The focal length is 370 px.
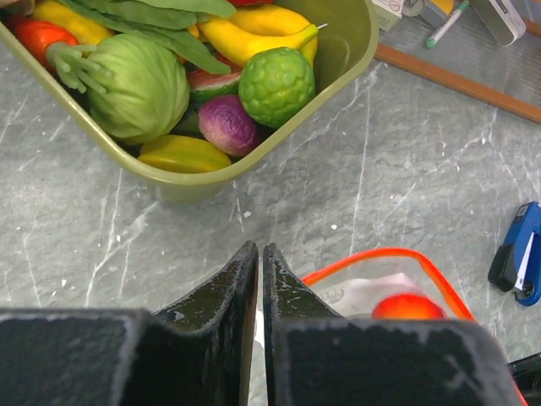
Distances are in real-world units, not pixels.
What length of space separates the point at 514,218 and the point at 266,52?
461 mm

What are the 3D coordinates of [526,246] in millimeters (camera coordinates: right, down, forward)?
(362, 62, 507)

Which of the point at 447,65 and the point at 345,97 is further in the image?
the point at 447,65

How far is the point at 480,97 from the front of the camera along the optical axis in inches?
22.16

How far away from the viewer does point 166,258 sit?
40.3cm

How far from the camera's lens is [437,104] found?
554mm

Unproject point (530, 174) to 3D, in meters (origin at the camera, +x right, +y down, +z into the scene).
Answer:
(0.417, -0.045, 0.574)

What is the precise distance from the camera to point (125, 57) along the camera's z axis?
30.6 cm

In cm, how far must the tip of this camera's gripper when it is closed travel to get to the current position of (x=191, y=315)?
7.3

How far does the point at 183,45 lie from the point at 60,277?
0.264m

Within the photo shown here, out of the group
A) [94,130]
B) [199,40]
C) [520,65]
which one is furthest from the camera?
[520,65]

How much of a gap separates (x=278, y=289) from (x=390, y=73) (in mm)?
529

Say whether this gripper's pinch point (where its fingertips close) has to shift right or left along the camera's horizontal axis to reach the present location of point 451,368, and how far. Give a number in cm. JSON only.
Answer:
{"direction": "right", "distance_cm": 2.0}

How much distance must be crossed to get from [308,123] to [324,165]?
0.061m

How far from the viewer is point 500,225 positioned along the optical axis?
1.758 feet

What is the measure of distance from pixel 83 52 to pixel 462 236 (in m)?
0.509

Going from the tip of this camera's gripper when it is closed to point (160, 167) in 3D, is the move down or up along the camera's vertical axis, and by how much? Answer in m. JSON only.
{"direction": "up", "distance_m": 0.053}

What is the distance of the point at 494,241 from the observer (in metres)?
0.525

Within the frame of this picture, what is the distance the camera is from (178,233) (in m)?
0.412

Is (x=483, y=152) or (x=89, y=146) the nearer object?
(x=89, y=146)

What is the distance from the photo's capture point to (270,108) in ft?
1.085

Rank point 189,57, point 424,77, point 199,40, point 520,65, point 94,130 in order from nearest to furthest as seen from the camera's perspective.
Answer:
point 94,130 → point 189,57 → point 199,40 → point 424,77 → point 520,65

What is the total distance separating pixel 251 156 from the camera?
0.272 metres

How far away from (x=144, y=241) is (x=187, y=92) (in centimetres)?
16.6

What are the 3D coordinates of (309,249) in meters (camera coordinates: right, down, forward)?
(0.048, 0.058, 0.448)

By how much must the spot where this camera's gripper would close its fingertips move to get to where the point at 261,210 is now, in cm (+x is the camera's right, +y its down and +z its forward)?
(-0.7, -1.0, 29.4)
